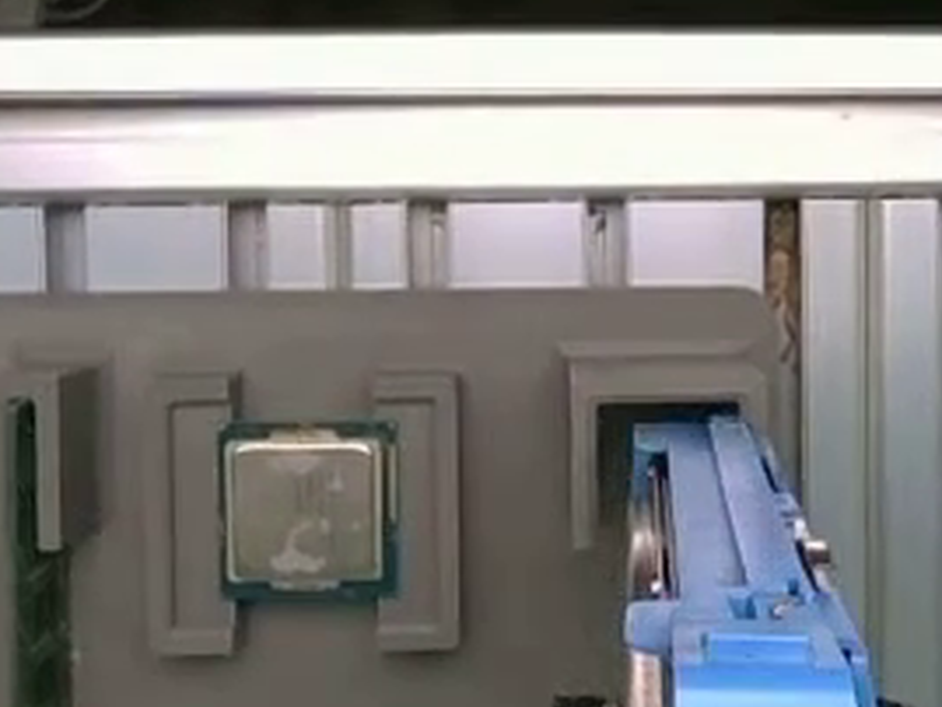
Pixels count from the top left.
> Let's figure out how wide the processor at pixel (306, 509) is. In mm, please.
35 millimeters
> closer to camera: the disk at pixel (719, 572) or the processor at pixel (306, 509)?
the disk
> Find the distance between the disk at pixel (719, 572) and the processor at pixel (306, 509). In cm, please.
14.6 centimeters
